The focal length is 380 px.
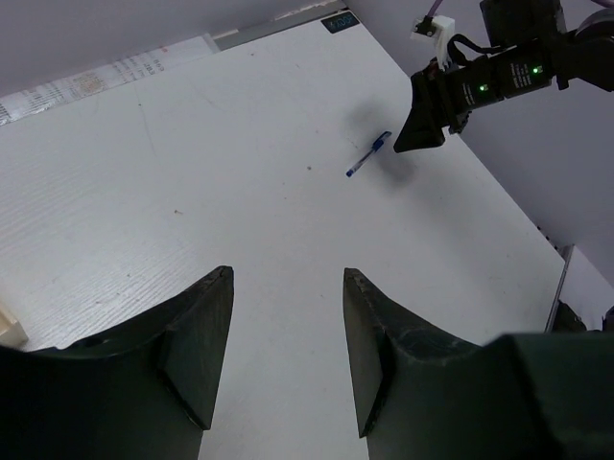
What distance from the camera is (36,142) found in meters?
0.379

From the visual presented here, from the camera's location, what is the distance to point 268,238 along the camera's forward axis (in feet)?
1.528

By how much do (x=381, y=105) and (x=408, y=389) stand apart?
694 mm

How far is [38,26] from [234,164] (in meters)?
0.236

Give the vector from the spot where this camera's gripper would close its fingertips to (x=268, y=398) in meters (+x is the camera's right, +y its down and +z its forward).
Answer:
(-0.028, 0.155, 0.241)

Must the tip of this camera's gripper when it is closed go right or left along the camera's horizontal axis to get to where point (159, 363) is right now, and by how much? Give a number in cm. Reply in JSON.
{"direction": "left", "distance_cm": 2.3}

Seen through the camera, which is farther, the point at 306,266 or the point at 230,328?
the point at 306,266

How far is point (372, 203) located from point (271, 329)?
0.260 m

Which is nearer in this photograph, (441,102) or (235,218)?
(235,218)

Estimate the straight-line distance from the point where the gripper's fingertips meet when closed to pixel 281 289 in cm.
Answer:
30.2

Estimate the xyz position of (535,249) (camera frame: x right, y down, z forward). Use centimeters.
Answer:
(47.5, 3.2, 75.1)

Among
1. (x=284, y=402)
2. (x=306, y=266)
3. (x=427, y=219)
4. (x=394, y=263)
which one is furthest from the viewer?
(x=427, y=219)

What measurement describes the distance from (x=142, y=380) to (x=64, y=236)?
0.352 m

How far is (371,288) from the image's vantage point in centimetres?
11.5

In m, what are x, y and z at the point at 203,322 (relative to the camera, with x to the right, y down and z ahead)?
(-0.027, 0.025, 0.107)

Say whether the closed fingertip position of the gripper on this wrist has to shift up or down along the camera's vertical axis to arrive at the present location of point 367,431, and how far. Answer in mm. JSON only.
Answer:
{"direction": "down", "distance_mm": 33}

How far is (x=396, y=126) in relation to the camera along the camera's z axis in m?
0.685

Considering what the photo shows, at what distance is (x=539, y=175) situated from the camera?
2.577 ft

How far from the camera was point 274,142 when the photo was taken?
53.1cm

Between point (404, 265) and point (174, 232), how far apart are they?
331 millimetres

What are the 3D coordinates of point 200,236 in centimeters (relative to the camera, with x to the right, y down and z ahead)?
(-11.2, 0.3, 42.4)

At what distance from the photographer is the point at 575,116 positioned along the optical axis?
0.694 meters

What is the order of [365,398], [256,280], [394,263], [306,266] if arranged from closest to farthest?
[365,398]
[256,280]
[306,266]
[394,263]

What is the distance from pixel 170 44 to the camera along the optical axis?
1.691ft

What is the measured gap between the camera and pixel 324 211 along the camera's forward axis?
0.525 metres

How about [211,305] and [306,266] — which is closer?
[211,305]

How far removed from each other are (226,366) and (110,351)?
0.339 meters
